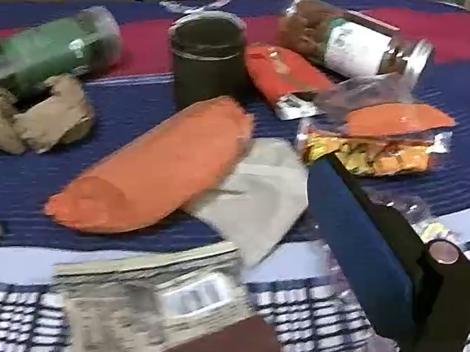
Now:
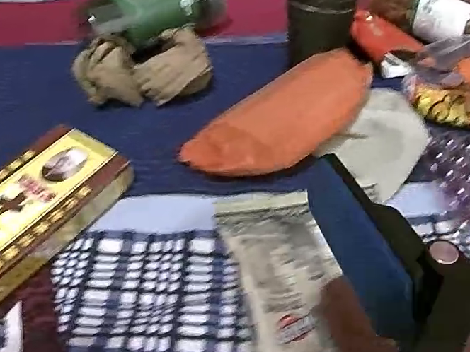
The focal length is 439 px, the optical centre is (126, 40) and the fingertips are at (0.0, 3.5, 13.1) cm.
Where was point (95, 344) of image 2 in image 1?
out of view
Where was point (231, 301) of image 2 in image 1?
out of view
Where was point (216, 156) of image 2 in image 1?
[78, 211]
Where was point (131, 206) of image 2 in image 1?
out of view
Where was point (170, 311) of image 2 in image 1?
out of view
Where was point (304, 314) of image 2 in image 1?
out of view
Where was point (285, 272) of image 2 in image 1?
[124, 336]
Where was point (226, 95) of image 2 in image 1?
[106, 144]
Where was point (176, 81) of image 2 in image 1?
[52, 131]
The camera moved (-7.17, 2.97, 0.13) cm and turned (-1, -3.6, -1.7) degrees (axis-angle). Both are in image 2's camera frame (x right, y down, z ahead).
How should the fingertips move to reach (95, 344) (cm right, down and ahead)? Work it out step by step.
Match in image 1: out of view, so can't triangulate
Depth by eye ≈ 16.6 cm
Right of the camera ≈ -1.4 cm
Down from the camera ≈ 14.0 cm
Offset = (right, down, depth) − fingertips = (-1.4, 14.0, 16.6) − (0.0, 3.5, 13.1) = (-1.4, 10.5, 3.5) cm
Between the fingers? no
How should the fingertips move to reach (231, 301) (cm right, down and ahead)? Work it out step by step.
Match in image 1: out of view, so can't triangulate
Depth by eye ≈ 18.1 cm
Right of the camera ≈ 5.1 cm
Down from the camera ≈ 12.7 cm
Offset = (right, down, depth) − fingertips = (5.1, 12.7, 18.1) − (0.0, 3.5, 13.1) = (5.1, 9.2, 5.0) cm
Between the fingers? no
